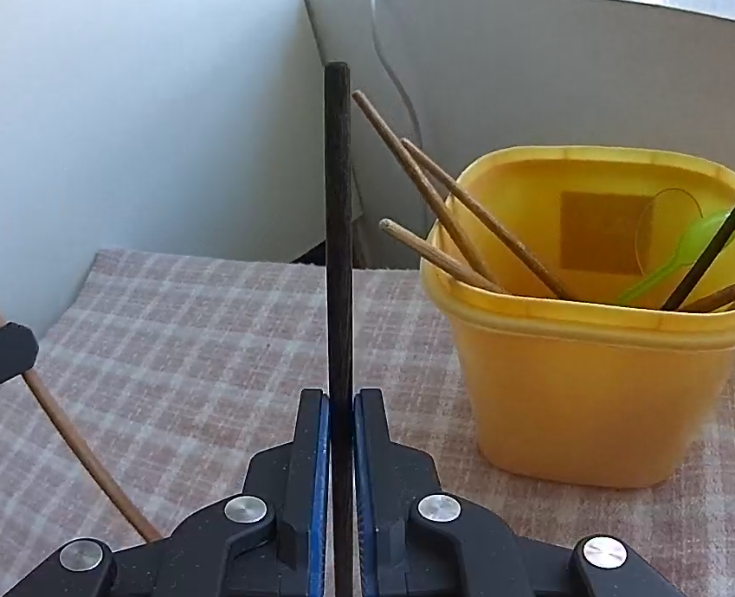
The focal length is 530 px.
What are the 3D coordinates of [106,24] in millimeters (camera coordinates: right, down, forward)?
(-244, -256, 409)

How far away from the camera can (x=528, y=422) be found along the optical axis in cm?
22.0

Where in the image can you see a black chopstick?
[338, 228]

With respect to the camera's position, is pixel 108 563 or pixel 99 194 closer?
pixel 108 563

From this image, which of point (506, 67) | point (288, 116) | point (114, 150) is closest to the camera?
point (506, 67)

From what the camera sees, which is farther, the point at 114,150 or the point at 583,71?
the point at 114,150

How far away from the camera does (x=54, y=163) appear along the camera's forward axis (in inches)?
17.13

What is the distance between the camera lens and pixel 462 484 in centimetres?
26.9

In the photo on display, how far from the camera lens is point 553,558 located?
7.1 centimetres

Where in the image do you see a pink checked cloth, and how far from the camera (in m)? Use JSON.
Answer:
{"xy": [178, 349], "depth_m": 0.393}

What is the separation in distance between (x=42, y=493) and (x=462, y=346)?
0.306 m

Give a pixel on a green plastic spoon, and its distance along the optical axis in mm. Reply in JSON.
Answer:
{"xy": [685, 249], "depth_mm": 219}

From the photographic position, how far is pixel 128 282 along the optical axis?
47.1 centimetres

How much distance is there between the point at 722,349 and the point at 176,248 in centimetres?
53.6

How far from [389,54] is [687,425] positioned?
0.437m

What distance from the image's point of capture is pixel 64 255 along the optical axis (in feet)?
1.565

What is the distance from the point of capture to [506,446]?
24.5cm

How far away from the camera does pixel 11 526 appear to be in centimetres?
28.6

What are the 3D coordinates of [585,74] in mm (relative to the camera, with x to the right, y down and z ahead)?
(163, -162, 344)

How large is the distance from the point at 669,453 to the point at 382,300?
0.231m
